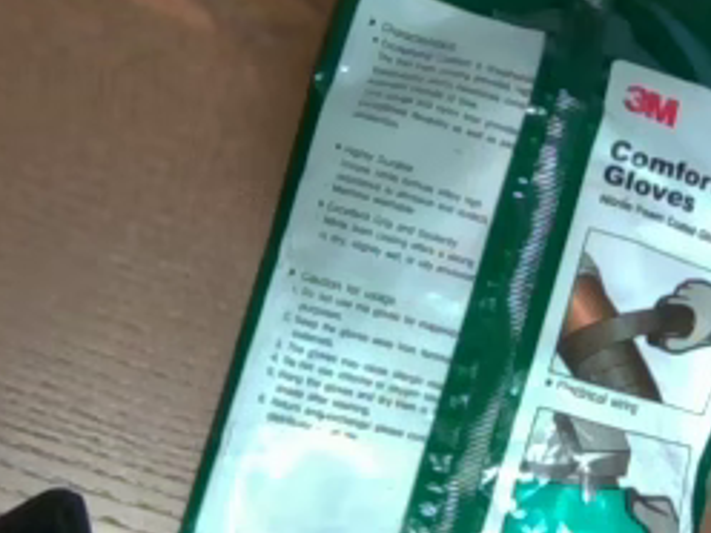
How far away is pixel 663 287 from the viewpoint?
240 mm

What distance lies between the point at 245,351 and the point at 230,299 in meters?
0.016

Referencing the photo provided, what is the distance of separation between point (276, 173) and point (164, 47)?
4.4 centimetres

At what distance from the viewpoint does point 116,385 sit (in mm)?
247

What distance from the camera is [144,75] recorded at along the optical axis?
0.247 m

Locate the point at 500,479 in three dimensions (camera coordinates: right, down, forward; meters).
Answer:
(0.037, 0.054, 0.238)

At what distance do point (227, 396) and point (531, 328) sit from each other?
0.257 ft

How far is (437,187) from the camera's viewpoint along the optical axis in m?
0.238

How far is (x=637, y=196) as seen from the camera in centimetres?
23.9

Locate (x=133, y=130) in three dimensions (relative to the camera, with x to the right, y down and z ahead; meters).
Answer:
(-0.056, -0.035, 0.247)

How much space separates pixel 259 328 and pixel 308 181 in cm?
3.9

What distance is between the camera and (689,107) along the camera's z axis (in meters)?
0.242

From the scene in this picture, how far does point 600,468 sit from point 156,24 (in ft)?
0.535

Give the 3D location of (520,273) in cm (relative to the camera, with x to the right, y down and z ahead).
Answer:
(4.3, 0.2, 23.7)

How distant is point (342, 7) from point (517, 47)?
4.7 centimetres

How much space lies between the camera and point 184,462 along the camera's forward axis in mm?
248

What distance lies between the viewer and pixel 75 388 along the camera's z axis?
0.246m

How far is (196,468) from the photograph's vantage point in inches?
9.76
